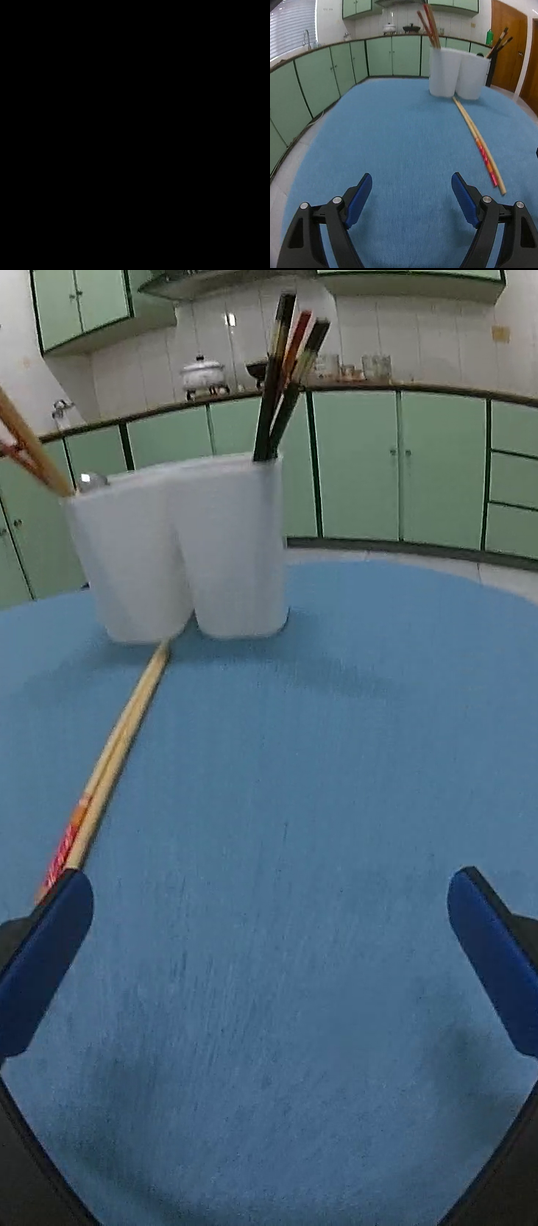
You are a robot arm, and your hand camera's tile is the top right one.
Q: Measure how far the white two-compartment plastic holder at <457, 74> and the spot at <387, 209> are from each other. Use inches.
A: 11.8 in
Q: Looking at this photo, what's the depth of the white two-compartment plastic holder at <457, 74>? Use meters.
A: 0.257 m
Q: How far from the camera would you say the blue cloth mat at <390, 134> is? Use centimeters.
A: 20.4 cm
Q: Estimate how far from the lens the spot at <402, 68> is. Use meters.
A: 1.869 m
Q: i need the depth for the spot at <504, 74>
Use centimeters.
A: 174.8 cm
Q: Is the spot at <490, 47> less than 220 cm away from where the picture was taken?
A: Yes
